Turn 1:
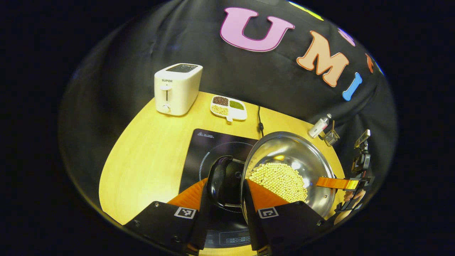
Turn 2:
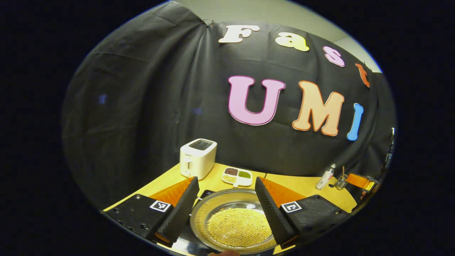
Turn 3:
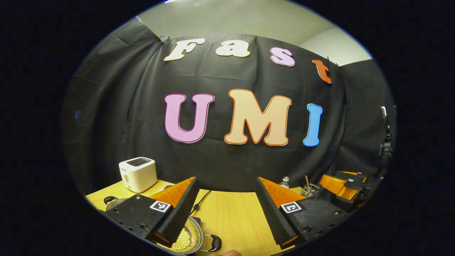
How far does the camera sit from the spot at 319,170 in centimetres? 54.5 cm
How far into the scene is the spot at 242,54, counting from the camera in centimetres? 55.7 cm
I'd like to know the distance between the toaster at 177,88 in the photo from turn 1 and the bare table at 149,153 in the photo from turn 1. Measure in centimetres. 20.5 cm
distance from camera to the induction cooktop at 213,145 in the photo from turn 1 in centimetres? 26.1 cm
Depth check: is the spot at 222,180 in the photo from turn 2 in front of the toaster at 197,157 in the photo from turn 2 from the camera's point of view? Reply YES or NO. NO
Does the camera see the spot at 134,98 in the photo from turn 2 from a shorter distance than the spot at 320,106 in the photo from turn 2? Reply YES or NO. YES
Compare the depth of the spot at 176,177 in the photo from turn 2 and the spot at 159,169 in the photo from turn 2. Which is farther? the spot at 159,169 in the photo from turn 2
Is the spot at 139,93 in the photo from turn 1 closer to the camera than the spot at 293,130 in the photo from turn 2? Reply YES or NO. YES
